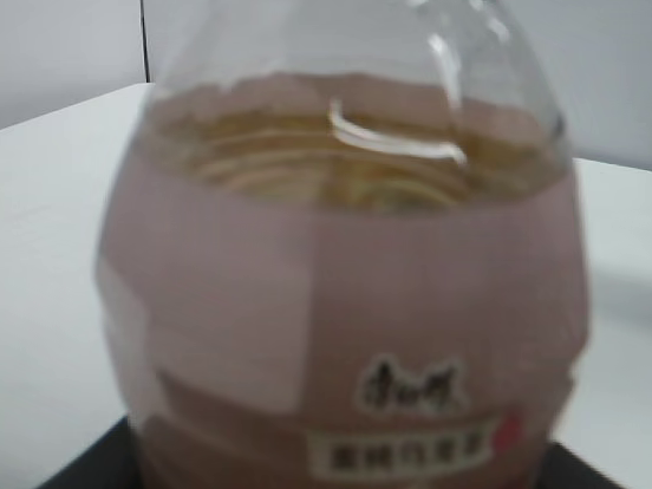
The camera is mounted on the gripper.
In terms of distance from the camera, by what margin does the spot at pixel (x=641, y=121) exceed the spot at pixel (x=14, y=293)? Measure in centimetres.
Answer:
23.7 centimetres
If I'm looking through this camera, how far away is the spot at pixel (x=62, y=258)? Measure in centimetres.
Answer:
32.9 centimetres
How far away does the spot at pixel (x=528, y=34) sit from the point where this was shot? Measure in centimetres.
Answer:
53.8 centimetres
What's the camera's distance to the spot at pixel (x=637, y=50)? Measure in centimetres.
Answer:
50.9 centimetres
